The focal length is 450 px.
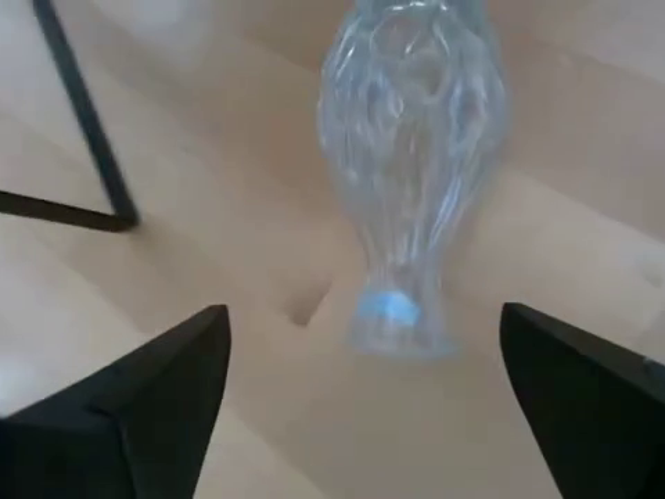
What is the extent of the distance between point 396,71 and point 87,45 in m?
0.179

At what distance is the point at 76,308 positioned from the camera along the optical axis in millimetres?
230

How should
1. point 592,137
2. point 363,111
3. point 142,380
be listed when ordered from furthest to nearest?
point 363,111 > point 592,137 > point 142,380

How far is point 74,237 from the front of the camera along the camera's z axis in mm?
235

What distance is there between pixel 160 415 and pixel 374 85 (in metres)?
0.151

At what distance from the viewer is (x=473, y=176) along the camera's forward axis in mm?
171

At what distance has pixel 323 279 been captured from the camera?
18.7 centimetres

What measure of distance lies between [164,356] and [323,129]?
136mm

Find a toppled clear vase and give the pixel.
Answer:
(406, 165)

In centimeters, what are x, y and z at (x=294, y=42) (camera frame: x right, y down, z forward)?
(-1.7, -9.4, 20.3)

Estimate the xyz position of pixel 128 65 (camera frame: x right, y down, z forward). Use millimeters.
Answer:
(-107, -97, 235)

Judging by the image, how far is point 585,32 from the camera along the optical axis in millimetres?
163

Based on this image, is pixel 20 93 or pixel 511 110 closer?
pixel 511 110

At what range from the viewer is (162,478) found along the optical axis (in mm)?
71

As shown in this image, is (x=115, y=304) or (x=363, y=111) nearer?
(x=363, y=111)

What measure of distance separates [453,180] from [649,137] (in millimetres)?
66

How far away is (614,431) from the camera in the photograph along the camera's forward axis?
7.0 cm

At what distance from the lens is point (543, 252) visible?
161mm
